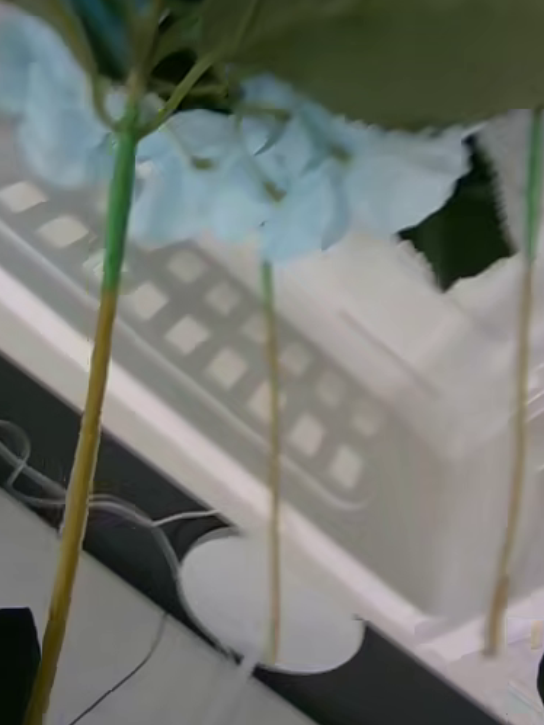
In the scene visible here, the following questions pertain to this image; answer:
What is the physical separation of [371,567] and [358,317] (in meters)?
0.13

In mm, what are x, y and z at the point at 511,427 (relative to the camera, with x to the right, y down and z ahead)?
(127, 35, 298)

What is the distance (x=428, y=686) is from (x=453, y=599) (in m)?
1.69

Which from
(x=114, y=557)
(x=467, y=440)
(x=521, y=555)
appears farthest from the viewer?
(x=114, y=557)

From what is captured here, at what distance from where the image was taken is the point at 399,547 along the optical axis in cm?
26.8

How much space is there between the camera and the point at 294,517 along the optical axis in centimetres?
25.1

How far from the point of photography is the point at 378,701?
176.3 cm

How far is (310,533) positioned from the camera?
0.826 feet

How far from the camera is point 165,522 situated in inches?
66.79

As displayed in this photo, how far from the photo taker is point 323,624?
63.09 inches

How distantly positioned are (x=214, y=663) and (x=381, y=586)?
5.897 feet

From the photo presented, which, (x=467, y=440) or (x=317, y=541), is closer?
(x=317, y=541)

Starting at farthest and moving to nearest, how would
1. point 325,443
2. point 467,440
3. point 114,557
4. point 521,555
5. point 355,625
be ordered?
point 114,557 → point 355,625 → point 467,440 → point 325,443 → point 521,555

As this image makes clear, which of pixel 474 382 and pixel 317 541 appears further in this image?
pixel 474 382

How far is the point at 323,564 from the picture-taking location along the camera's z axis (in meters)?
0.26

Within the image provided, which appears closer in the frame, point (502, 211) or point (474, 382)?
point (502, 211)

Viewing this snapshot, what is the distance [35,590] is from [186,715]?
0.56 metres

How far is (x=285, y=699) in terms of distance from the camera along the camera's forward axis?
6.211 ft

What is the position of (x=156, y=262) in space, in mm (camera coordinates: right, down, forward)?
(-59, -51, 292)

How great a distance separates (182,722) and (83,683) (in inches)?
11.96

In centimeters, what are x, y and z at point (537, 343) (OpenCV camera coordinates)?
(13.3, -0.9, 28.0)

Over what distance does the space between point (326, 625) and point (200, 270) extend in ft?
5.00

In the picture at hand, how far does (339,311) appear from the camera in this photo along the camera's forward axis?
1.017 feet
